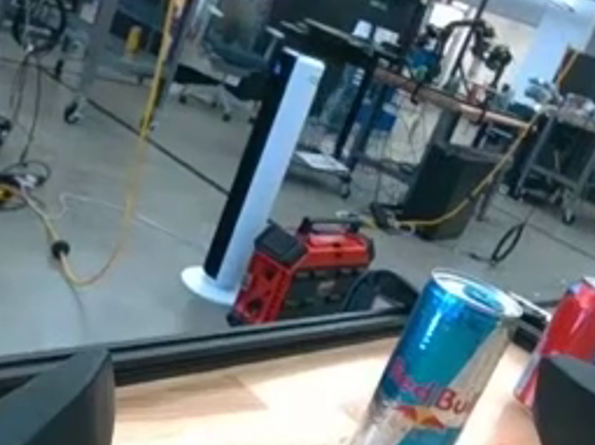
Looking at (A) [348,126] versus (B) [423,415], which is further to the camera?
(A) [348,126]

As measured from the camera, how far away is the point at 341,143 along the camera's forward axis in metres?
4.65

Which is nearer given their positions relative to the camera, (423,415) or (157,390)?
(423,415)

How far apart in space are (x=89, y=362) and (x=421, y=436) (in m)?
0.33

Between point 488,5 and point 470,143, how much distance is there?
41.90 inches

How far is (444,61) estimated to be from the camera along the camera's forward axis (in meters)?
4.77

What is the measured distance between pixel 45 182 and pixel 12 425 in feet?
10.49

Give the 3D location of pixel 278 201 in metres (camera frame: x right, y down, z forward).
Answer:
(-0.105, -0.107, 4.015)

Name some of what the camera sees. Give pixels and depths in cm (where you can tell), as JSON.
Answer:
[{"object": "blue-and-silver slim can", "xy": [425, 394], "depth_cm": 39.0}, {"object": "red soda can", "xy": [577, 332]}]

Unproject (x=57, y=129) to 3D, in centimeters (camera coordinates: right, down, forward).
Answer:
(-124.3, -47.9, 386.0)

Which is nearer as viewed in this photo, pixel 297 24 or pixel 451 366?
pixel 451 366

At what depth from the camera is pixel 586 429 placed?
0.309 ft

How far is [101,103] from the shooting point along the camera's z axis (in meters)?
4.54

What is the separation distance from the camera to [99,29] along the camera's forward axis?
11.834 ft

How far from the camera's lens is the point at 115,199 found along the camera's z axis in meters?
3.23

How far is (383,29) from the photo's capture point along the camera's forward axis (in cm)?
405.1

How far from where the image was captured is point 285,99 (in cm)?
252.3

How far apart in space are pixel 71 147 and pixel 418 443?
11.507 ft
